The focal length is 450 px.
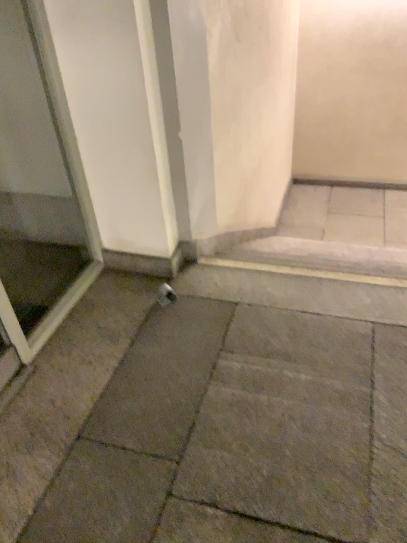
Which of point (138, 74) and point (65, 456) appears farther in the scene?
point (138, 74)

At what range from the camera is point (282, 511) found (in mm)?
1270

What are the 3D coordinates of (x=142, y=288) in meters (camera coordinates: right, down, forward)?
(-0.29, 0.11, 2.16)

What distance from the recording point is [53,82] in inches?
69.7

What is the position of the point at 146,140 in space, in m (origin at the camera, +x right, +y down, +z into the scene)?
(-0.22, -0.50, 1.80)

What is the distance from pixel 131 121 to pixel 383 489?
1.52 m

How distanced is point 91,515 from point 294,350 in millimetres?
907

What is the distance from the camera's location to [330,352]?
5.70ft

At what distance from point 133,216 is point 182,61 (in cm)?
68

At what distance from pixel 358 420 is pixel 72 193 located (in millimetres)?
1536

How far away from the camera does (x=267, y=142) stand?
4238 millimetres

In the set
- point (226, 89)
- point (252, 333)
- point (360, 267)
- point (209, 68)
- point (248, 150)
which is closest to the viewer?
point (252, 333)

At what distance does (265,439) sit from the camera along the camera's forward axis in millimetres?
1456

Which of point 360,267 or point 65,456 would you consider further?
point 360,267

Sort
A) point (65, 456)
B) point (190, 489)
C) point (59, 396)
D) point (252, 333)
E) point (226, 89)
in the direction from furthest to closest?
1. point (226, 89)
2. point (252, 333)
3. point (59, 396)
4. point (65, 456)
5. point (190, 489)

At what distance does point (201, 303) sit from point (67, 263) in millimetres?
803

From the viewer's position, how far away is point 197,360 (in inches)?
69.4

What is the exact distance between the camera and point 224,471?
138 cm

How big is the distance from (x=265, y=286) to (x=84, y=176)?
3.09 feet

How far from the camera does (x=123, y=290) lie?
2154 millimetres

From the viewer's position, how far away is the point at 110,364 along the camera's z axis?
178cm

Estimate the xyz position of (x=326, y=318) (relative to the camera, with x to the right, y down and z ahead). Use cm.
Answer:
(52, 22, 189)

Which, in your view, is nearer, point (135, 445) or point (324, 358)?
point (135, 445)
